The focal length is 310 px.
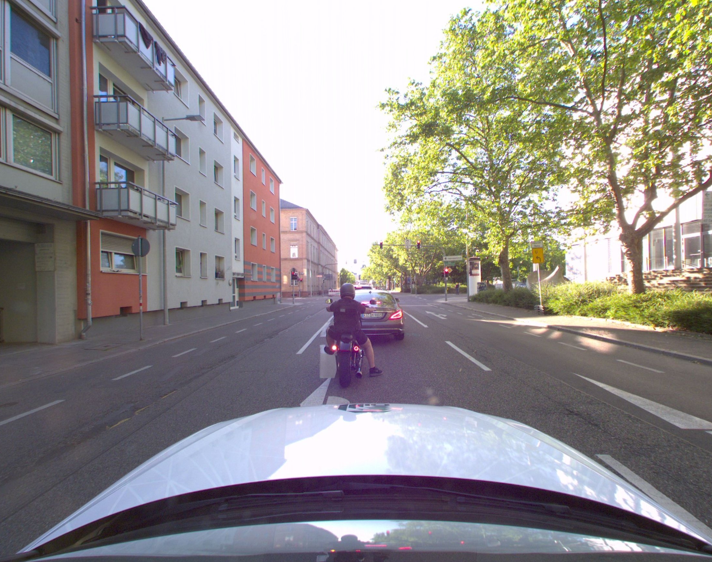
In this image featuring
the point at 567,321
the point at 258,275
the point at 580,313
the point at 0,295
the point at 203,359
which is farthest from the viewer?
the point at 258,275

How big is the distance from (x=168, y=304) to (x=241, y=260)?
872cm

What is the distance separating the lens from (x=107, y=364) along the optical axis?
7.00 m

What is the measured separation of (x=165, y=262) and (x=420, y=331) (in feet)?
35.6

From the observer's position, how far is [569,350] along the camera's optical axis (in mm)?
7285

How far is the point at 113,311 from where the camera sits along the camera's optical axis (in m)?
10.7

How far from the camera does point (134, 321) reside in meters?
12.0

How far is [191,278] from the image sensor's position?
15.6 m

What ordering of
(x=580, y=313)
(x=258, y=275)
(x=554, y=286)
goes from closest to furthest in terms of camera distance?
(x=580, y=313), (x=554, y=286), (x=258, y=275)

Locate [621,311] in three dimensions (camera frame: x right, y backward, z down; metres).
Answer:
(9.09, -10.61, 1.03)

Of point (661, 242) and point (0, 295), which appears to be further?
point (661, 242)

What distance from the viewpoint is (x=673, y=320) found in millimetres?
8807

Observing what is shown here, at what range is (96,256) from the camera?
10.1 m

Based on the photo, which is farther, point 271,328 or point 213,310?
point 213,310

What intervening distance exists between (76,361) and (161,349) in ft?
5.60

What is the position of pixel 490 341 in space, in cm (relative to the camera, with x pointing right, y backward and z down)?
(366, -849, 164)

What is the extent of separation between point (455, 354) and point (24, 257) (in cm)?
1221

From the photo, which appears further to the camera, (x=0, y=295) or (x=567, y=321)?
(x=567, y=321)

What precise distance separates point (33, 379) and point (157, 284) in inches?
295

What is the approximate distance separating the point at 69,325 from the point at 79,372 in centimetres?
415

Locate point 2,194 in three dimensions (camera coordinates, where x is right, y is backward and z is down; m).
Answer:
(-7.69, -6.94, -1.86)

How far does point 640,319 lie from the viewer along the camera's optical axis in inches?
385

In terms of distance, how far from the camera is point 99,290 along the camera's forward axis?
10.2 metres
